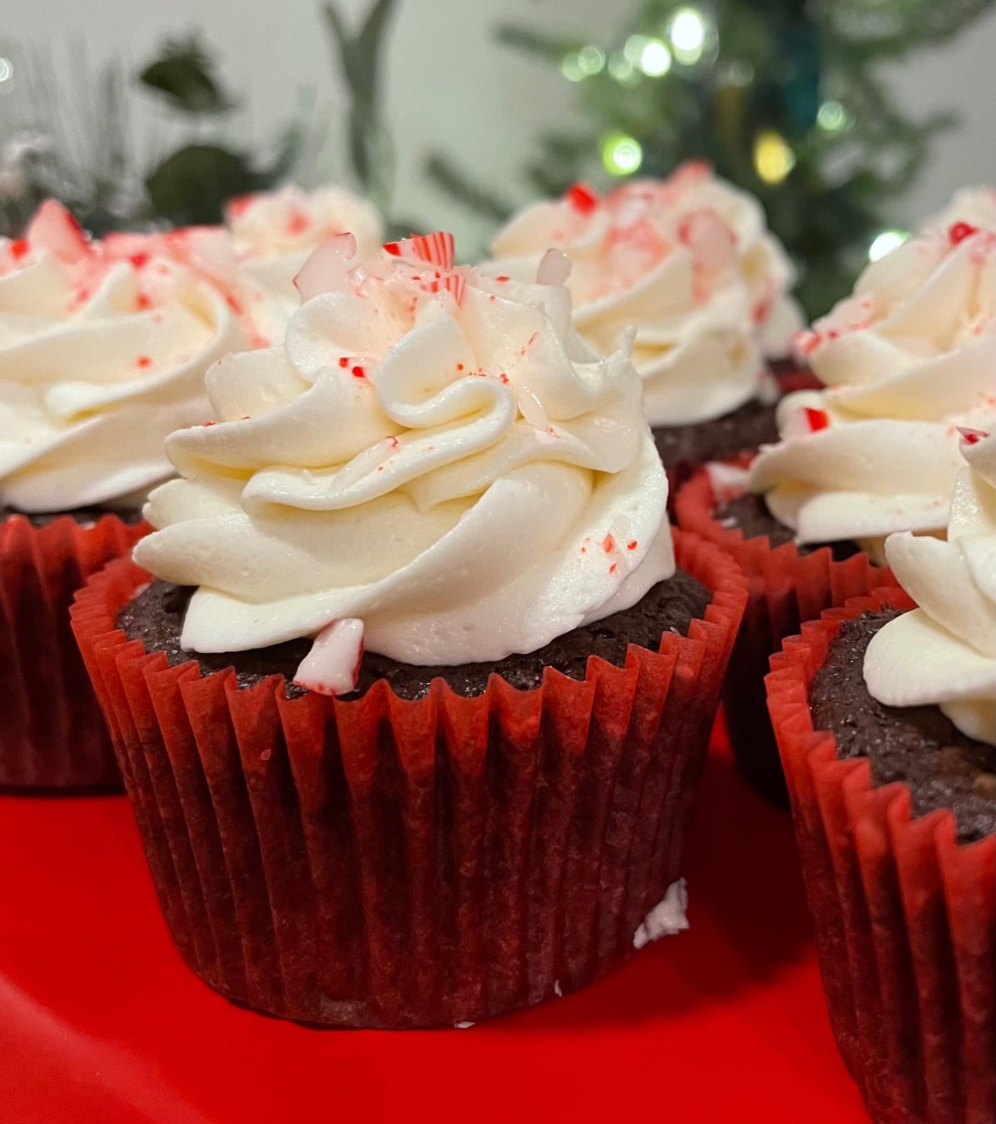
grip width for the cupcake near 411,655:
67 mm
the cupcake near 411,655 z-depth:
170 mm
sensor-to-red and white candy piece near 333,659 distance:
163 mm
